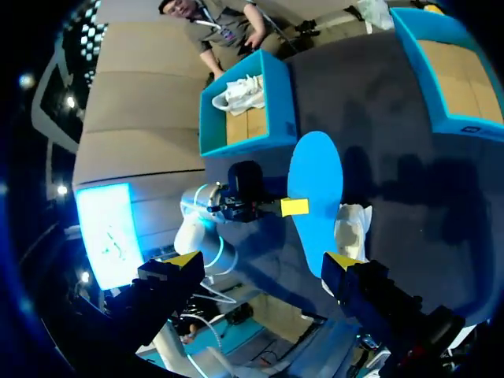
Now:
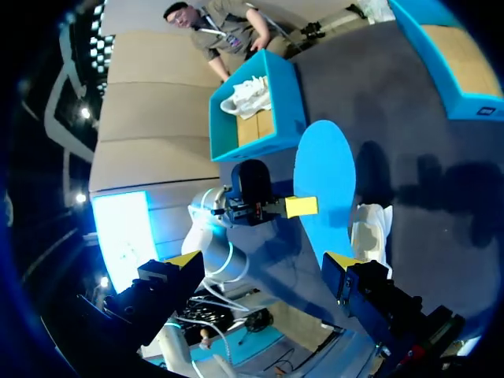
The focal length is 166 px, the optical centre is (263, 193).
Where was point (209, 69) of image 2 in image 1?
[199, 61]
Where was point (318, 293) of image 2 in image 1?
[301, 284]
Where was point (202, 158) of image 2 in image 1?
[187, 150]
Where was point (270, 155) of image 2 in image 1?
[258, 152]
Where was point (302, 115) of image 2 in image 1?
[293, 116]
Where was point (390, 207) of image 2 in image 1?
[370, 207]
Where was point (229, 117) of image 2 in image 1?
[219, 113]
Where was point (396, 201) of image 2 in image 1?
[375, 202]
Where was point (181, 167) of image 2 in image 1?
[165, 159]
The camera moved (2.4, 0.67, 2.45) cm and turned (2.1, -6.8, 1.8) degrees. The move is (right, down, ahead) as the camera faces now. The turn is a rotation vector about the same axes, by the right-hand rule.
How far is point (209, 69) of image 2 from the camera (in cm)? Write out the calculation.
Same point in image 1: (199, 61)
Lens distortion: too large to triangulate
Depth by eye: about 173.7 cm
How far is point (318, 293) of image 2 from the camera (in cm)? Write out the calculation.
Same point in image 1: (301, 284)
Lens distortion: too large to triangulate
Depth by eye: about 48.5 cm
